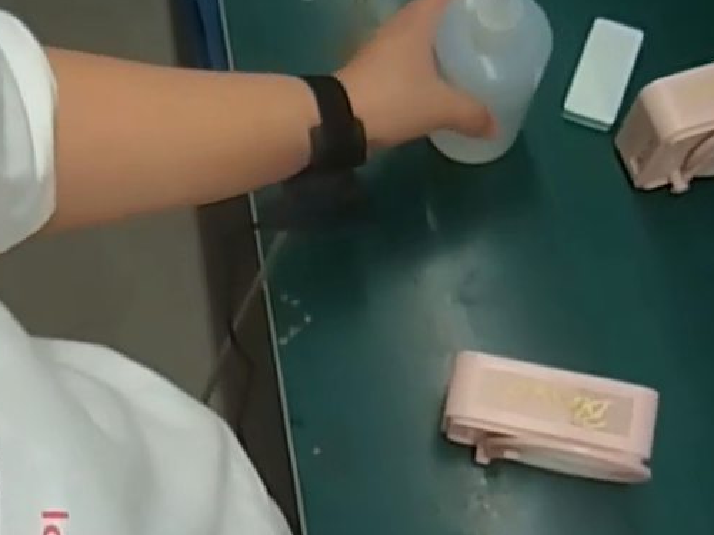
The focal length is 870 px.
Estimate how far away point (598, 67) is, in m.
0.685
